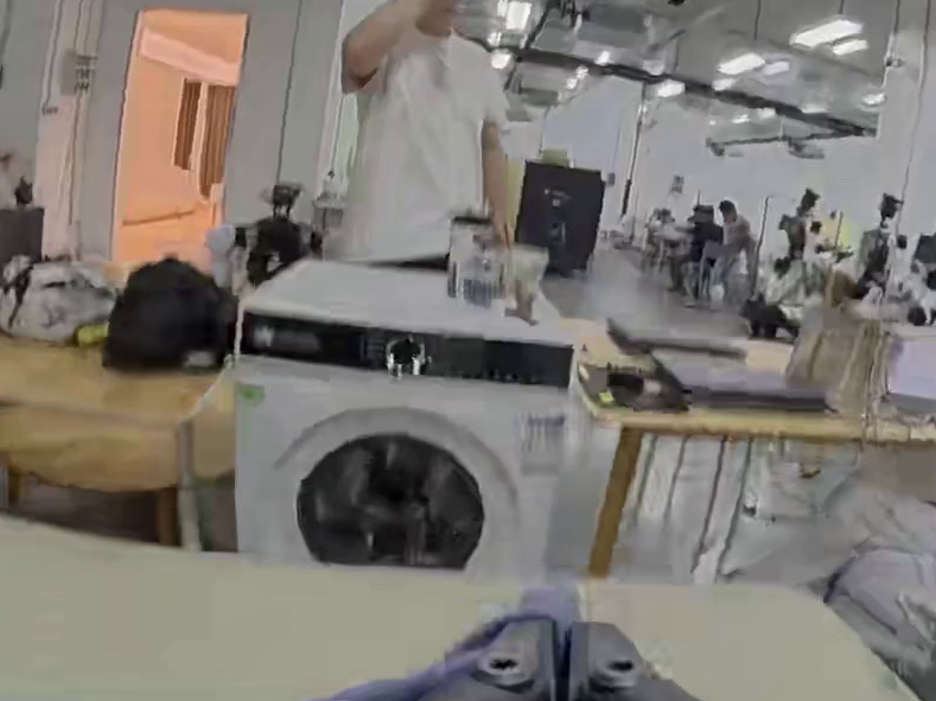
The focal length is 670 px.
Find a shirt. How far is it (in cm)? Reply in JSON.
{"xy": [419, 163], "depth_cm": 158.6}
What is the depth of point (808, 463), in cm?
306.2
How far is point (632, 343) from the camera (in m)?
1.484
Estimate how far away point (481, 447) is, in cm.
115.7
